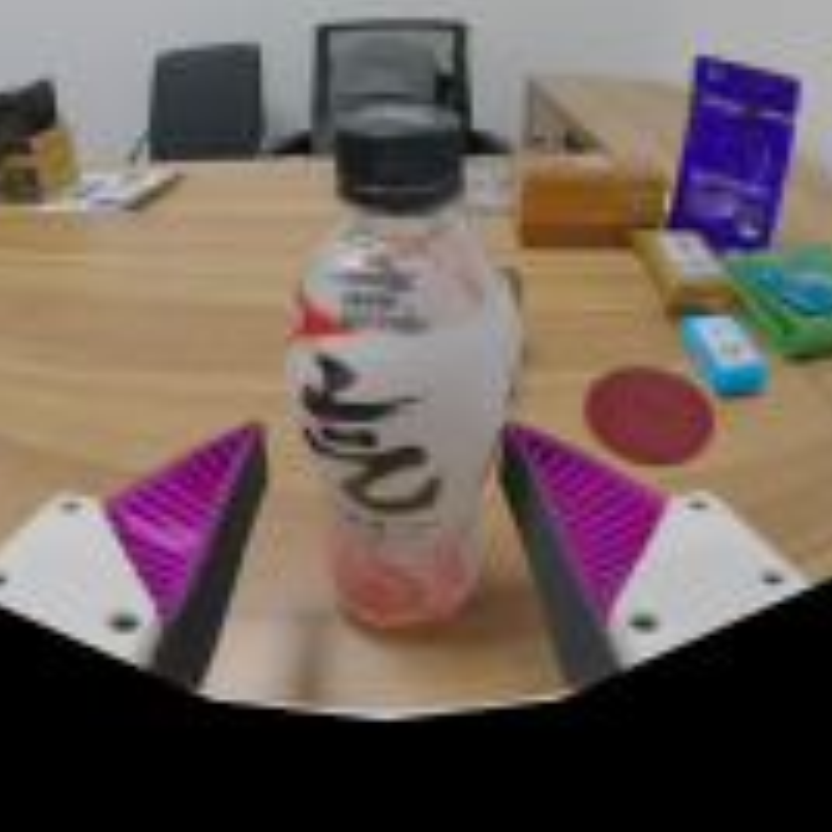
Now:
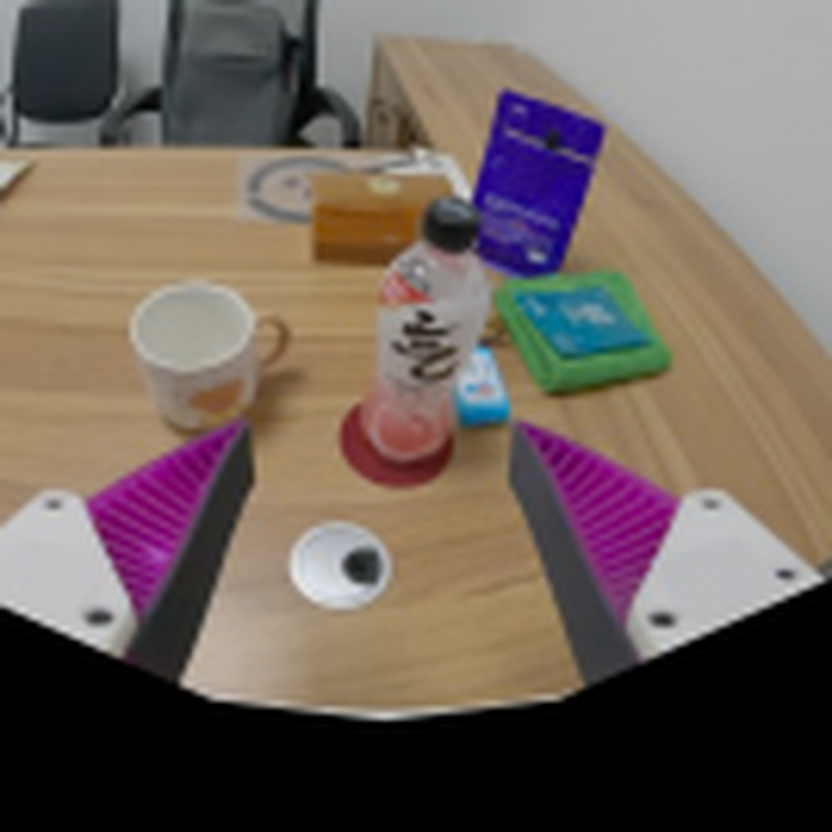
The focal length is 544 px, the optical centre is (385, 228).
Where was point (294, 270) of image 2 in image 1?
[498, 254]
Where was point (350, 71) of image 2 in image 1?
[502, 117]
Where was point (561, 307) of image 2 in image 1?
[786, 274]
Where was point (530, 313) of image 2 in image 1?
[760, 280]
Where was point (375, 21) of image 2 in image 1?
[522, 66]
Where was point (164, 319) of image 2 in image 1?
hidden
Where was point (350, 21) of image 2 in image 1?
[495, 68]
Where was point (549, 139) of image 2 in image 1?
[748, 102]
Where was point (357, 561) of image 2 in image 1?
hidden
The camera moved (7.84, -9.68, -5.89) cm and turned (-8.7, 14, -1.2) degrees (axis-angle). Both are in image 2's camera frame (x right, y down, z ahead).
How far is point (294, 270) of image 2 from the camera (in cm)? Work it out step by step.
Same point in image 1: (498, 254)
Lens distortion: small
With the camera's turn undone = (498, 254) rotated by (8.7, -14, 1.2) degrees = (364, 172)
Parallax in y = 172 - 270 = -98 px
Pixels from centre = 172 - 228 = -56 px
Depth = (focal length * move down - pixels from centre * move ahead) / parallax = (544 * (-9.68) - (-56) * (-5.89)) / (-98) = (-5265.92 - 329.84) / (-98) = -5595.76 / (-98) = 57.1 cm
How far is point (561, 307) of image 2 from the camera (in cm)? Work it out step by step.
Same point in image 1: (786, 274)
Lens distortion: too large to triangulate
Depth ~ 52.2 cm
